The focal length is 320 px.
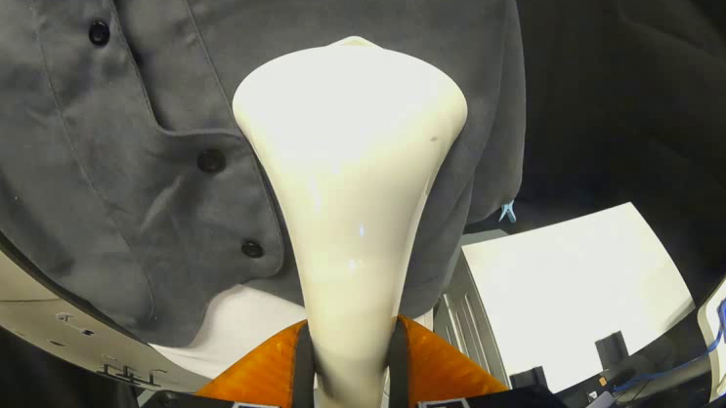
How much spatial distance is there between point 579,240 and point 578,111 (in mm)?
527

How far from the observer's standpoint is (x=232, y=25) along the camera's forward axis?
128 mm

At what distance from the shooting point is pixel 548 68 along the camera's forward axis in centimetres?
72.3

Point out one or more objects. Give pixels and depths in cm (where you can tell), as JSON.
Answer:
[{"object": "shirt", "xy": [266, 25], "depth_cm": 13.2}, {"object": "placket", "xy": [149, 123], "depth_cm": 14.5}, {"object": "dark booth cloth", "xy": [647, 74]}, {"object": "steamer", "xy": [349, 162], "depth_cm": 12.2}, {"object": "pale metal cabinet", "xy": [12, 289]}, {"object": "bright white panel", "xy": [569, 289], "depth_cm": 51.6}]

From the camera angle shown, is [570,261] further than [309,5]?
Yes

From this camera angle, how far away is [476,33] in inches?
5.48

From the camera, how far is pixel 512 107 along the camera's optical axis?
201 millimetres

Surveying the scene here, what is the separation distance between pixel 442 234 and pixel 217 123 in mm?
188

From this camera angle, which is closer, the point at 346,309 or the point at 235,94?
the point at 346,309

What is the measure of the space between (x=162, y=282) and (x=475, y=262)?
1.733 feet

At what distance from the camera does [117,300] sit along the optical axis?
0.221 m

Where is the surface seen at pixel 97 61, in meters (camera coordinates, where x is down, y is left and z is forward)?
(-0.090, 0.148, 0.114)

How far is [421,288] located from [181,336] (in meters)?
0.263

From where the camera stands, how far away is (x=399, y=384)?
85mm

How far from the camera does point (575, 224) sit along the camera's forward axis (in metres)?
0.590

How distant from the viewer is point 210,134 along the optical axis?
0.530 feet

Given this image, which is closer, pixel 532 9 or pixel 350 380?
pixel 350 380

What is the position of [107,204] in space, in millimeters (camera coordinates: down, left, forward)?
(2, 179, 174)
